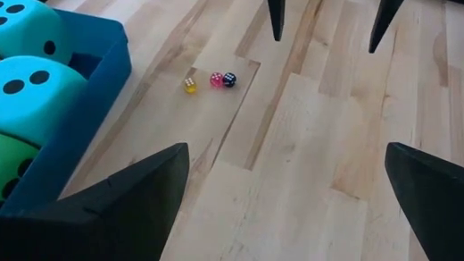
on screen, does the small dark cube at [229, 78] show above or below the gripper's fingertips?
above
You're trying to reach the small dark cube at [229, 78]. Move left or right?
left
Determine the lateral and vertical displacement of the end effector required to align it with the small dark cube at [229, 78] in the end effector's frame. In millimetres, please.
left 55 mm / down 44 mm
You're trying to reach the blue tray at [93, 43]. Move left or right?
left
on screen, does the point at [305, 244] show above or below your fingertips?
below
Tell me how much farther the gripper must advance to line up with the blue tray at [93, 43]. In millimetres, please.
281 mm
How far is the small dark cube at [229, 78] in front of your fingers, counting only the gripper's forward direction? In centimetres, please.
27.2 cm
